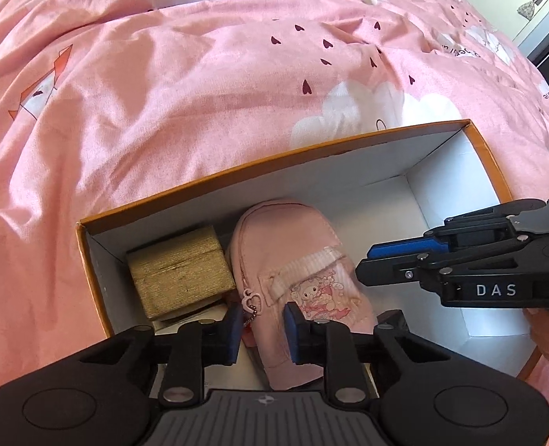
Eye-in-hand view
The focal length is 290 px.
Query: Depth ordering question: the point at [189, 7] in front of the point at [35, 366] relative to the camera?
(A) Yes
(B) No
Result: (B)
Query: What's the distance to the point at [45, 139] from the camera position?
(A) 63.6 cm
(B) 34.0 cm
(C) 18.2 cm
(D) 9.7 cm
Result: (C)
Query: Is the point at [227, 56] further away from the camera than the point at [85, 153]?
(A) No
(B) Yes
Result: (B)
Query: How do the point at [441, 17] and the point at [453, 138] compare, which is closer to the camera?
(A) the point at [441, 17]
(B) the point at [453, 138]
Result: (B)
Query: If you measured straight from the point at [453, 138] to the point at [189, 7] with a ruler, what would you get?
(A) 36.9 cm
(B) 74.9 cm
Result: (A)
